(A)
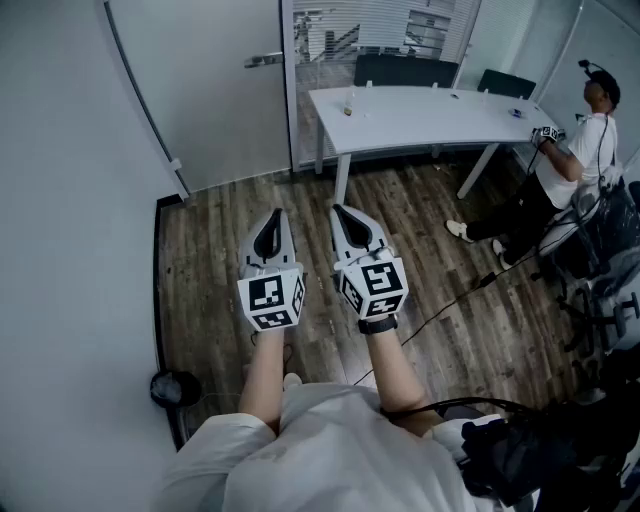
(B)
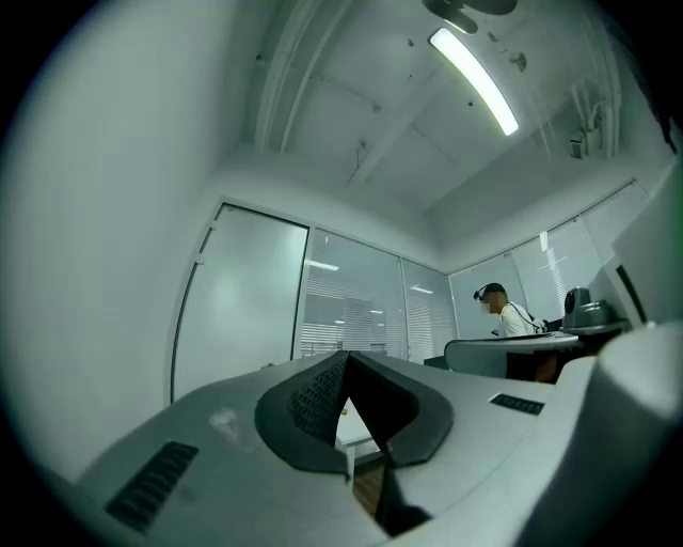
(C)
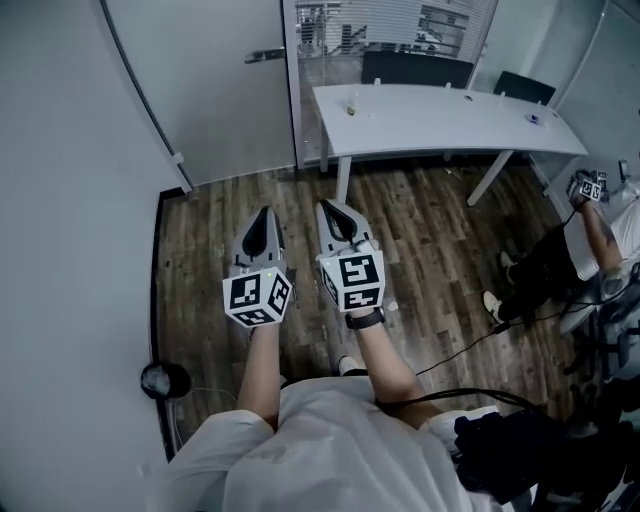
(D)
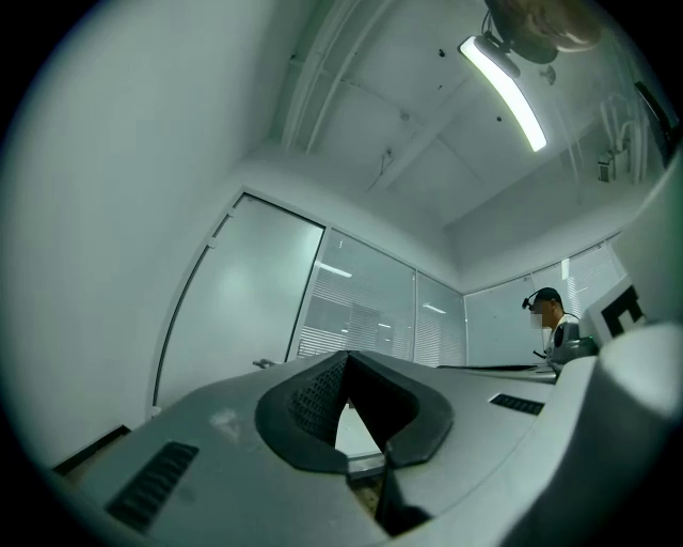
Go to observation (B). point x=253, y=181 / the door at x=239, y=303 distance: 1.27 m
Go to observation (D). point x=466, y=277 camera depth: 2.30 m
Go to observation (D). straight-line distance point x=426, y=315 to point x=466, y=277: 1.26 m
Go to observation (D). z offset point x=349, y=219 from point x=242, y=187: 0.43 m
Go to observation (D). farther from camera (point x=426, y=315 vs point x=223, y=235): point x=426, y=315
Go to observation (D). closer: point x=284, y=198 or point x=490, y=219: point x=284, y=198
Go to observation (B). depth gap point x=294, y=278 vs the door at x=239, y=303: 0.27 m
